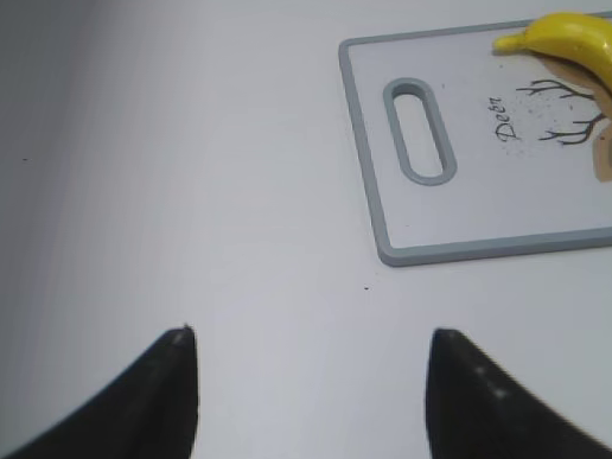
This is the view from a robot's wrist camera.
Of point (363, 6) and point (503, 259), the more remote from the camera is point (363, 6).
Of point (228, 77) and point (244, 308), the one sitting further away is point (228, 77).
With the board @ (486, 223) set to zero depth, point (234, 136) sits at 66 millimeters.
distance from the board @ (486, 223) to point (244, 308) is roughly 172 millimeters
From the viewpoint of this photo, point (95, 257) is 403 millimeters away.
